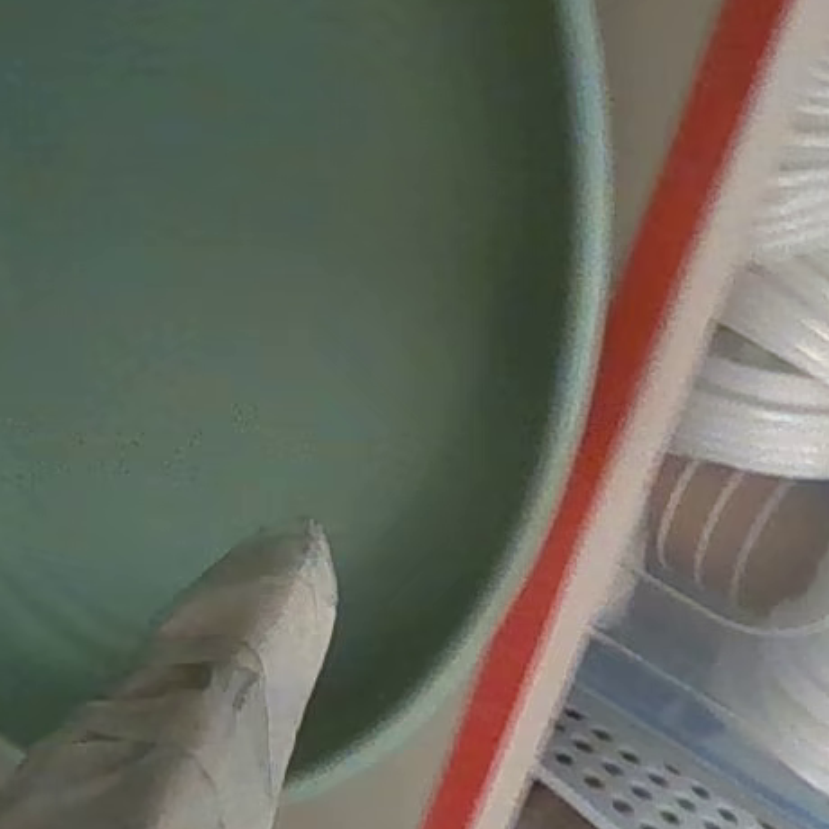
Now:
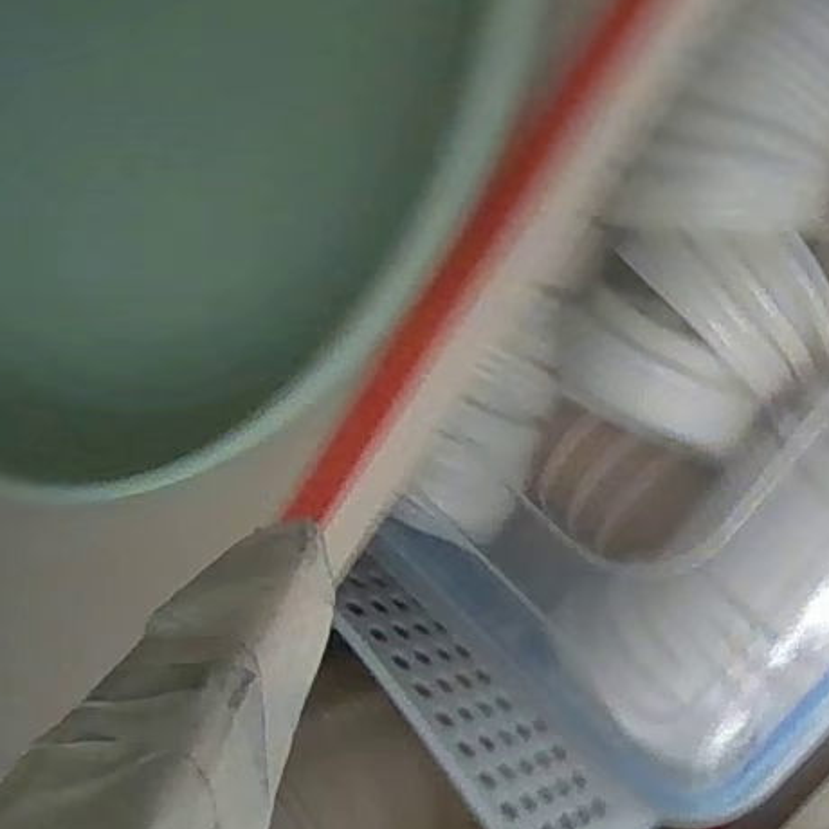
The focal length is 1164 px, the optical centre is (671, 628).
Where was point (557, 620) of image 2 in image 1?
[711, 691]
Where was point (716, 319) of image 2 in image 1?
[806, 343]
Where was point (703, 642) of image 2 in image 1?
out of view
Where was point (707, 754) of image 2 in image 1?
out of view
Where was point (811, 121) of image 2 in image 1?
out of view
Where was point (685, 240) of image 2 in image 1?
[758, 269]
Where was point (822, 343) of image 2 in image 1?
out of view
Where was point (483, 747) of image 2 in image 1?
[667, 822]
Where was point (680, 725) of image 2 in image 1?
out of view
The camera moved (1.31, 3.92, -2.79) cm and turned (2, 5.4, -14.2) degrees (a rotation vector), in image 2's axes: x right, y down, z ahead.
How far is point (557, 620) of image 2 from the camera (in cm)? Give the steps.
In image 1: (711, 691)
Lens distortion: small
With the camera's turn undone = (711, 691) rotated by (-2, -5.4, 14.2) degrees = (580, 726)
Disparity in y = 726 - 620 = 106 px
Pixels from centre = 726 - 628 = 98 px
Depth = (focal length * move down - pixels from centre * move ahead) / disparity = (1164 * 3.92 - 98 * (-2.79)) / 106 = (4562.88 - (-273.42)) / 106 = 4836.3 / 106 = 45.6 cm
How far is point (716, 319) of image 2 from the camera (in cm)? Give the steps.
In image 1: (806, 343)
Lens distortion: small
With the camera's turn undone = (806, 343) rotated by (-2, -5.4, 14.2) degrees = (756, 415)
Disparity in y = 415 - 319 = 96 px
Pixels from centre = 415 - 628 = -213 px
Depth = (focal length * move down - pixels from centre * move ahead) / disparity = (1164 * 3.92 - (-213) * (-2.79)) / 96 = (4562.88 - 594.27) / 96 = 3968.61 / 96 = 41.3 cm
